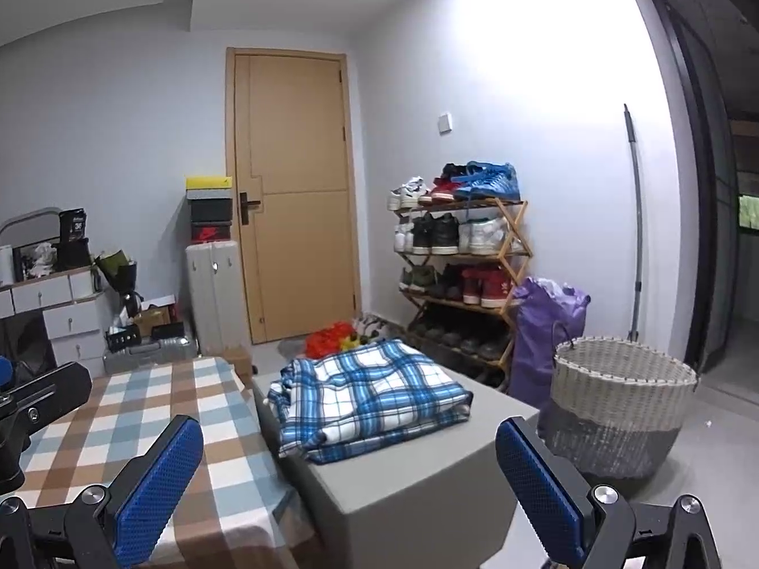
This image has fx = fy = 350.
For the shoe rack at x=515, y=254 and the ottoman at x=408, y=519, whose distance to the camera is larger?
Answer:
The shoe rack is deeper.
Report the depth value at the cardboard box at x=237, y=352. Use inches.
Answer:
The camera is 72.1 inches from the cardboard box at x=237, y=352.
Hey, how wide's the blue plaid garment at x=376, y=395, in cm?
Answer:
25.9 centimetres or so.
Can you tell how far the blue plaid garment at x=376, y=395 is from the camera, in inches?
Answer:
The depth is 18.7 inches.
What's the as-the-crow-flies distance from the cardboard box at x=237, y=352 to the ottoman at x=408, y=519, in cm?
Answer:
Around 160.9 centimetres.
